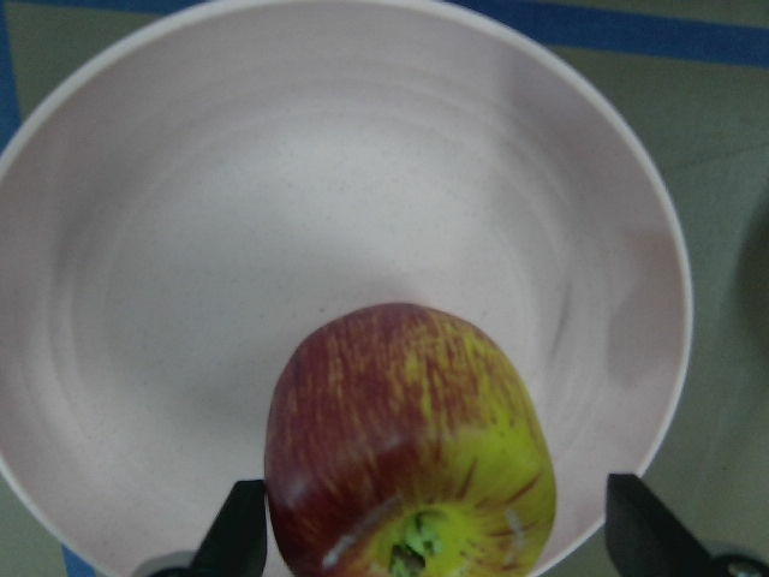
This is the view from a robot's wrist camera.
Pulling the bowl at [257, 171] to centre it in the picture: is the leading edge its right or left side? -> Right
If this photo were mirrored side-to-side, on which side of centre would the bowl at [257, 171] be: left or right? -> Right
